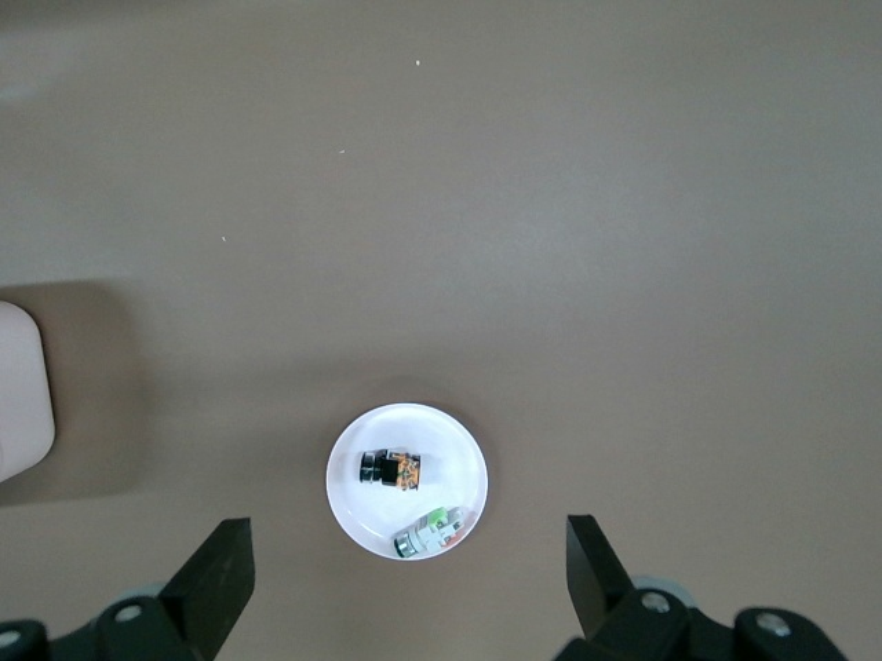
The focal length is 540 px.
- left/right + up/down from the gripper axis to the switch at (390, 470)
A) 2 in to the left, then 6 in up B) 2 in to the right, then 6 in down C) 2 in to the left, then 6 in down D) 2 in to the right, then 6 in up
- C
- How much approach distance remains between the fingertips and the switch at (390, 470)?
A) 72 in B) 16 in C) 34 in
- B
